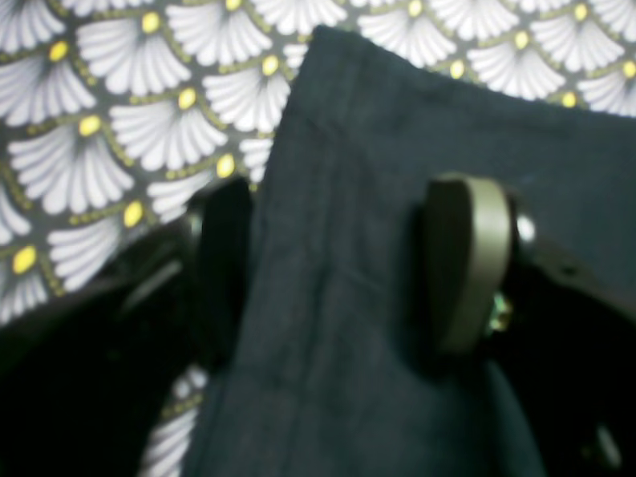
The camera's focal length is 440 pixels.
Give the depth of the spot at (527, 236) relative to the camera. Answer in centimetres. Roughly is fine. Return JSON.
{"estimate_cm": 8}

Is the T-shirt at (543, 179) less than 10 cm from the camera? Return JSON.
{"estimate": false}

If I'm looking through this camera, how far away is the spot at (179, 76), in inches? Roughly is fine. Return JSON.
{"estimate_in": 5}

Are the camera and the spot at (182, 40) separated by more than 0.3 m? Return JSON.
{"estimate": false}

